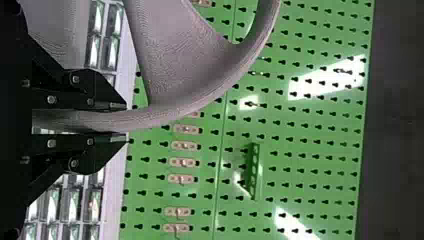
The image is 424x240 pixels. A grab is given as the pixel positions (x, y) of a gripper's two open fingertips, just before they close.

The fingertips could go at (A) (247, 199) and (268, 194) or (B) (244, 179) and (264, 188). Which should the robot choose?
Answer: B

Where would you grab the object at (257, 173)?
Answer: [[246, 166], [264, 175]]

